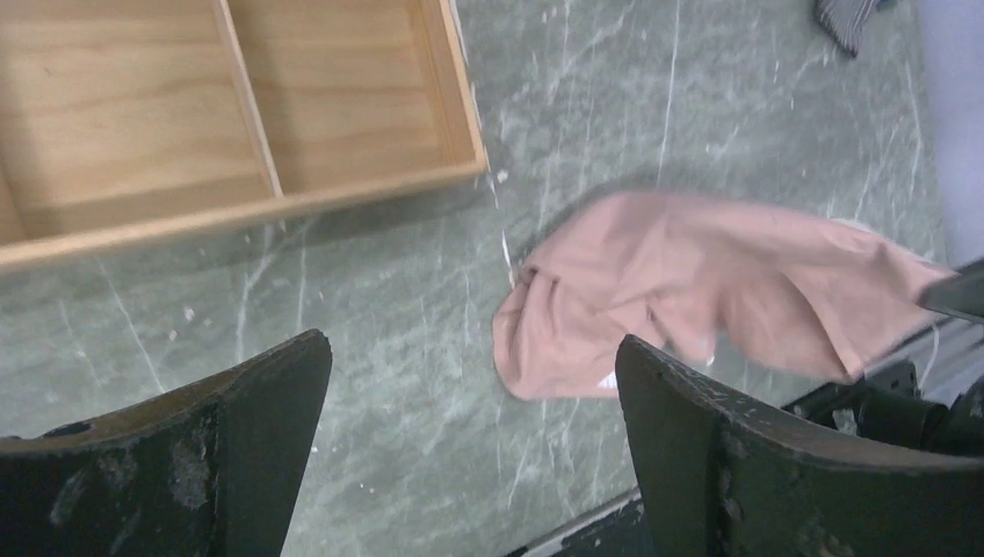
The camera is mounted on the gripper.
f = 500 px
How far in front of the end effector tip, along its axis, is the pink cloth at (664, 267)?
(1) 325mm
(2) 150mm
2
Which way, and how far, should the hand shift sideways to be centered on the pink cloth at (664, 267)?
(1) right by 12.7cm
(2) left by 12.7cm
1
